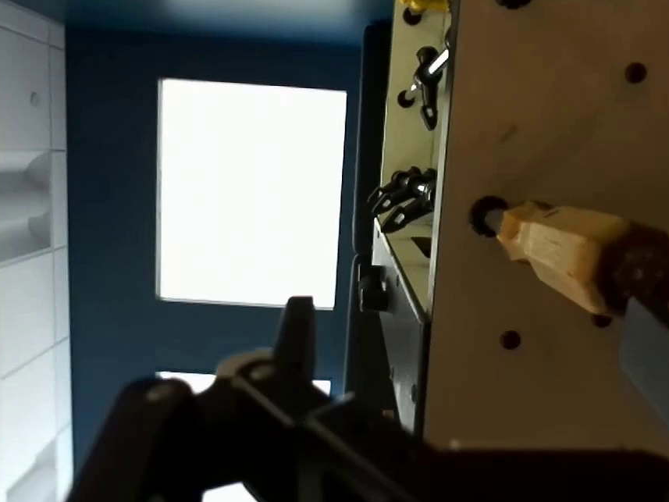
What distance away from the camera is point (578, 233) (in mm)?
198

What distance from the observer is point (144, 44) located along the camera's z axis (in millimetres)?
3637

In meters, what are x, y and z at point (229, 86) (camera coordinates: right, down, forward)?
(-0.663, -1.049, 3.680)

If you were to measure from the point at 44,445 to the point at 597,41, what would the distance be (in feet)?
13.691

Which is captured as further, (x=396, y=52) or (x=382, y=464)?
(x=396, y=52)

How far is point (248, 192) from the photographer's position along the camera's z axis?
3804 millimetres

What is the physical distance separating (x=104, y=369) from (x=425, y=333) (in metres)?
4.091

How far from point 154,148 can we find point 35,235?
34.59 inches

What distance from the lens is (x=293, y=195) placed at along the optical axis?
3.804m

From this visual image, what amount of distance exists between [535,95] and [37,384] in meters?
3.880

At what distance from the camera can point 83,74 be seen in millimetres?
3687

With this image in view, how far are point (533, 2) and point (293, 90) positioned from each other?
3.436 metres

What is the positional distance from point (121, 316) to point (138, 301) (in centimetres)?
16.2

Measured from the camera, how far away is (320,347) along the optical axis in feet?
13.135

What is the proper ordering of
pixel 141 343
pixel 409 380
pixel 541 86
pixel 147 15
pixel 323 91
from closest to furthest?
pixel 541 86, pixel 409 380, pixel 147 15, pixel 323 91, pixel 141 343

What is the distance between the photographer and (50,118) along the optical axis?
3.576 m

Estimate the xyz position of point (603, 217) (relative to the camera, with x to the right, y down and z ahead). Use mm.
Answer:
(96, -12, 200)

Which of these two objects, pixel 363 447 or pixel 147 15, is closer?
pixel 363 447

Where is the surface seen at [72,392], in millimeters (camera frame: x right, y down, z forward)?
(-1817, 982, 4066)

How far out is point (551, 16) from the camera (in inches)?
14.66

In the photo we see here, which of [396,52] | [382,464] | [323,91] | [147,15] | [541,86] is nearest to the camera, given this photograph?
[382,464]

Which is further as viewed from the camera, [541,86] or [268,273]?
[268,273]

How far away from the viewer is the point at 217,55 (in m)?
3.637
